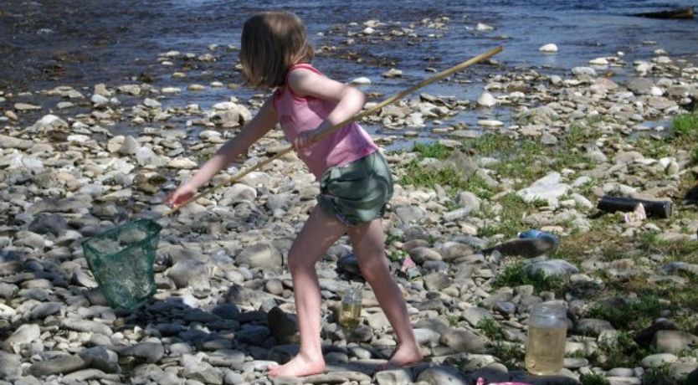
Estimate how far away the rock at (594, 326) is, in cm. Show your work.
Edges: (575, 325), (613, 328)
Real size ≈ 17.9 cm
Apparent size = √((613 - 575)² + (328 - 325)²) = 38 px
Focal length ≈ 1140 px
Depth = focal length · real size / apparent size = 1140 · 17.9 / 38 = 537.0 cm
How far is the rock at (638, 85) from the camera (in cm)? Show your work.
Edges: (627, 87), (654, 85)
Real size ≈ 31.5 cm
Apparent size = √((654 - 627)² + (87 - 85)²) = 27 px
Depth = focal length · real size / apparent size = 1140 · 31.5 / 27 = 1330.0 cm
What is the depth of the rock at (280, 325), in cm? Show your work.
Edges: (279, 306), (279, 343)
Real size ≈ 17.1 cm
Apparent size = 343 - 306 = 37 px
Depth = focal length · real size / apparent size = 1140 · 17.1 / 37 = 526.9 cm
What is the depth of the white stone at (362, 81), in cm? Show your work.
Edges: (349, 82), (371, 80)
Real size ≈ 26.2 cm
Apparent size = √((371 - 349)² + (82 - 80)²) = 22 px
Depth = focal length · real size / apparent size = 1140 · 26.2 / 22 = 1357.6 cm
